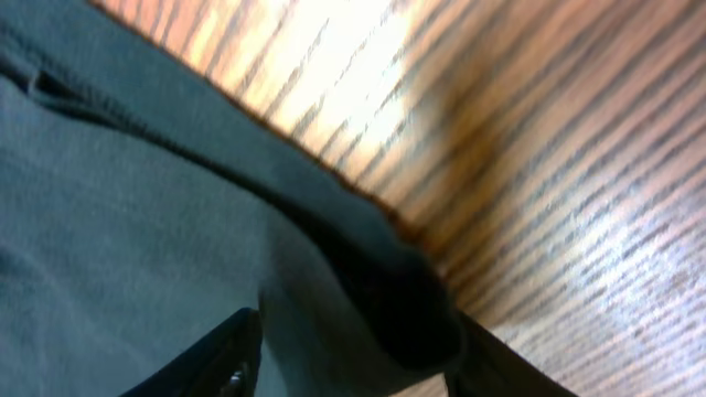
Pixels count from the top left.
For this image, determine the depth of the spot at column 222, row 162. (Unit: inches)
3.7 in.
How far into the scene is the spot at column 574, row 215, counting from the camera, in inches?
3.1 in.
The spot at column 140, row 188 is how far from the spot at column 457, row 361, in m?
0.094 m.
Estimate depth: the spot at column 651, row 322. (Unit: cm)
8.3 cm.
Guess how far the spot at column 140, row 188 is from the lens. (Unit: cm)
10.0 cm.
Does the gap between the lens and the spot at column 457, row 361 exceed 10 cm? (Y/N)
N.
